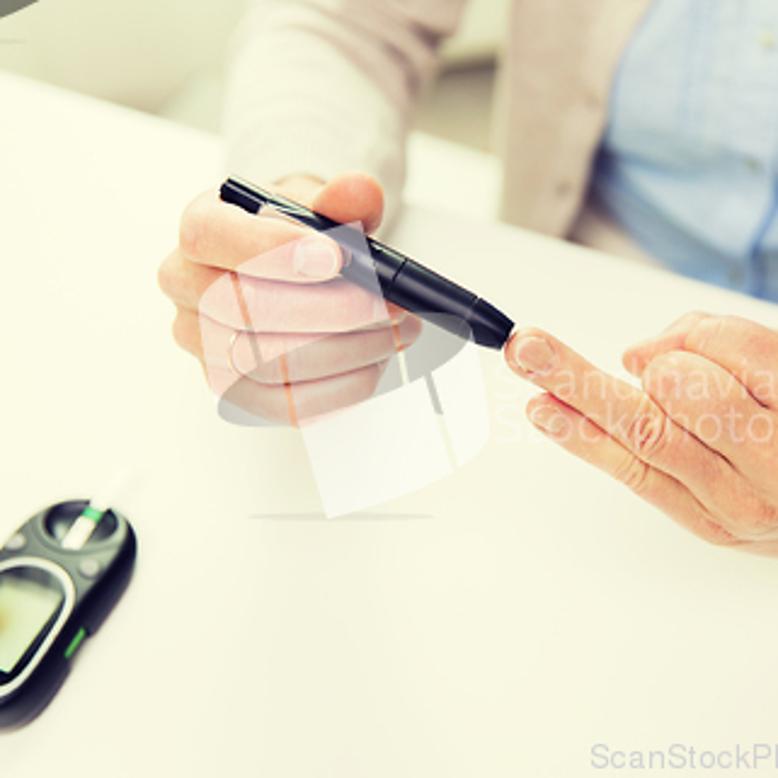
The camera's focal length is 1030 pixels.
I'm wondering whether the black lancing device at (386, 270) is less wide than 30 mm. yes
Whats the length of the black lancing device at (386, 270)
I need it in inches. roughly 3.9 in
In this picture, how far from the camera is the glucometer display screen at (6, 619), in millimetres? roughly 308 mm
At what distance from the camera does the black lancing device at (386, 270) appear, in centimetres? roughly 31.7 cm
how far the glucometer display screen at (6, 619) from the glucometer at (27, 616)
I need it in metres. roughly 0.006 m
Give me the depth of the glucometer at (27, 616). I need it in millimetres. roughly 309 mm
